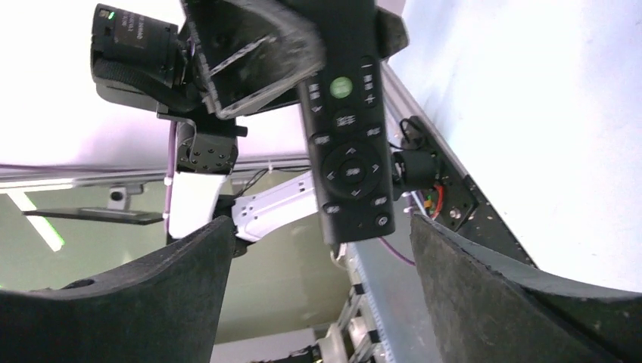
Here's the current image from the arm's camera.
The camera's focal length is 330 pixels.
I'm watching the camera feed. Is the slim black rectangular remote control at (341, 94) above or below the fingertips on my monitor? Above
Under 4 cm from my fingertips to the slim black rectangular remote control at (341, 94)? No
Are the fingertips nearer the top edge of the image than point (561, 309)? Yes
